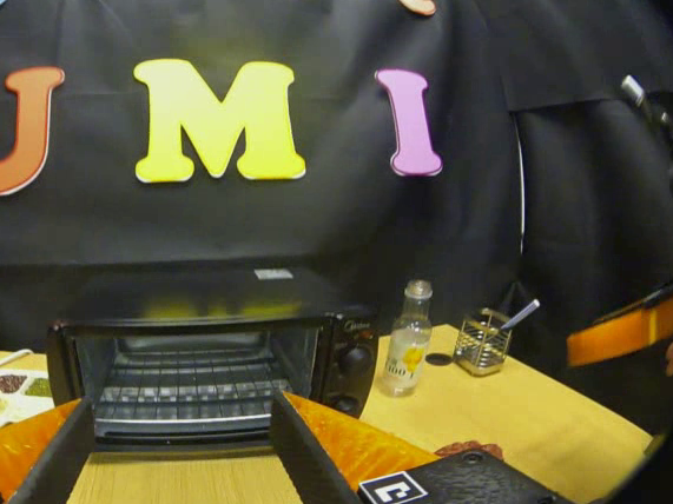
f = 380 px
How far away does pixel column 101, row 134 sit from the point where this was shot? 582 mm
Which is farther out, pixel column 349, row 227 or pixel column 91, row 171? pixel column 349, row 227
Distance from camera to pixel column 462, row 431: does it exceed 200 mm? Yes or no? yes
Depth of pixel column 2, row 365 from the viewer? 426 mm
Checking: how far is pixel column 91, row 171 from pixel column 462, row 431? 805 mm
